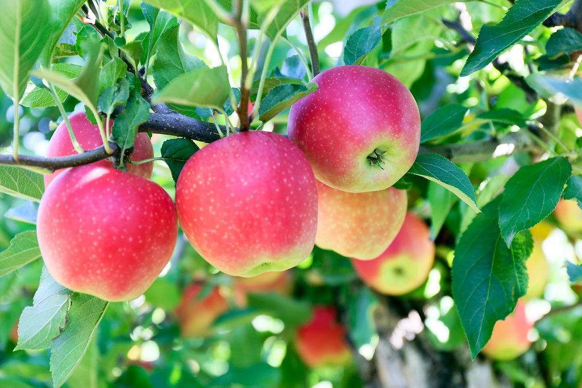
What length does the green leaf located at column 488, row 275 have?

4.0 in

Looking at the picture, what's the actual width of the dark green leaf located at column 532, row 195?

1.2 in

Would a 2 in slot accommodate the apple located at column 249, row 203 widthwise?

No

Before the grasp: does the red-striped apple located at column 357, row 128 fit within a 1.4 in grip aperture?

No

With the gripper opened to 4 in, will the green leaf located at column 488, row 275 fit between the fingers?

Yes

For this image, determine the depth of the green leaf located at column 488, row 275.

20.5 in

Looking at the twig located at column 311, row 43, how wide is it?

0.2 in

